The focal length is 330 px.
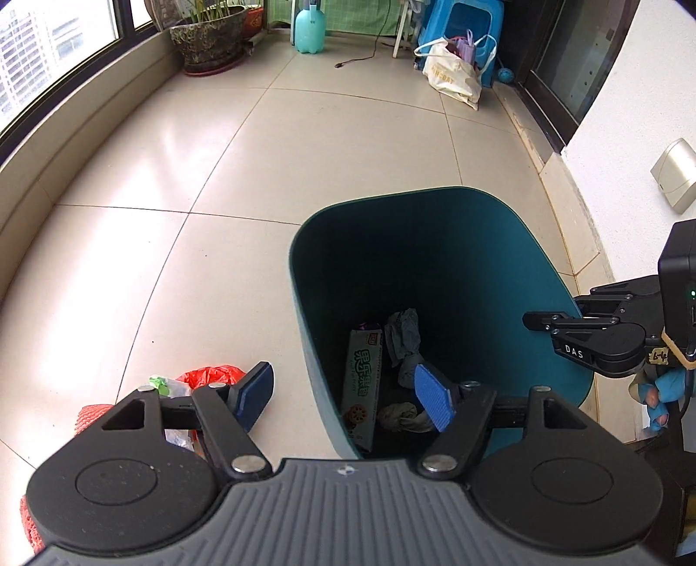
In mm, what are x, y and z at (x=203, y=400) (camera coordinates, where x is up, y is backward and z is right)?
(-32, -89, -43)

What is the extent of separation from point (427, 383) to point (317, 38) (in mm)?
1479

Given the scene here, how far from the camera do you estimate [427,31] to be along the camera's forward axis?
1.036 meters

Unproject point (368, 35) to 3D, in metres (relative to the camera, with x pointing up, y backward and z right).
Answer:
(1.327, -1.291, 0.115)

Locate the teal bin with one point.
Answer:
(299, 304)

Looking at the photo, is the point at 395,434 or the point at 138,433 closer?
the point at 138,433

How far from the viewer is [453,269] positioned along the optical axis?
365 mm

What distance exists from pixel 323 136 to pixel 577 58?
1.284m

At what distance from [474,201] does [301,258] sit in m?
0.170

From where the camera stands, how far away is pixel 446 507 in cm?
4.8

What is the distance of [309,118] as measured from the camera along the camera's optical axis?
0.831 metres

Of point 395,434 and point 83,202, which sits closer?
point 395,434

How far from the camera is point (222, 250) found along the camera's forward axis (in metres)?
0.577

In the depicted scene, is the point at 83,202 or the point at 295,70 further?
the point at 295,70

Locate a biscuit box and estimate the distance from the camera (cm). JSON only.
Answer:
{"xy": [362, 387], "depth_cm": 41.8}

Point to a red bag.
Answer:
(211,376)

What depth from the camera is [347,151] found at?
0.762m

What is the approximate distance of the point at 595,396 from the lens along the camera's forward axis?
0.489 metres

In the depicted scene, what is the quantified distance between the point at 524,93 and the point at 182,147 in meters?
1.345

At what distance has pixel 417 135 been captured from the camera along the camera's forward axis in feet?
2.767
